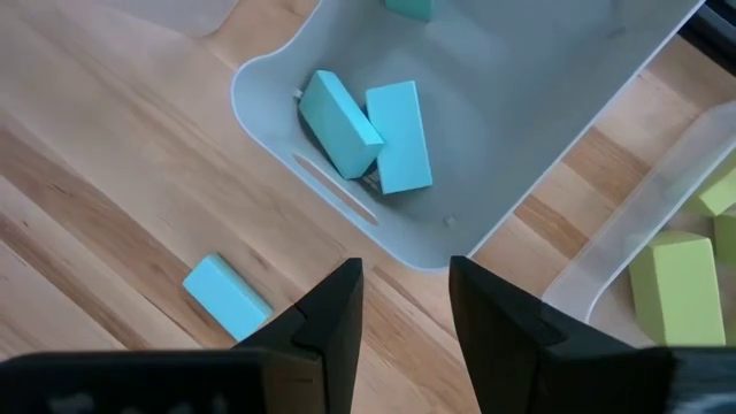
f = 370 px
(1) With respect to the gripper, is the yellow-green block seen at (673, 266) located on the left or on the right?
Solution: right
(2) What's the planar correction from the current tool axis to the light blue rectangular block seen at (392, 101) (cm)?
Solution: left 0.1 centimeters, then up 3.8 centimeters
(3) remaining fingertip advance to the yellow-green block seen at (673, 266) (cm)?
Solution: 8.2 centimeters
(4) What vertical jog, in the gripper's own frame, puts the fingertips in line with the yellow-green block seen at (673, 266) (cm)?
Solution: down 4.4 centimeters
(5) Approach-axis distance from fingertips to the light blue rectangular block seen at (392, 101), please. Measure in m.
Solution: 0.124 meters
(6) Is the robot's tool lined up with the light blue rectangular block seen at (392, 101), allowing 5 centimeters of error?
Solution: yep
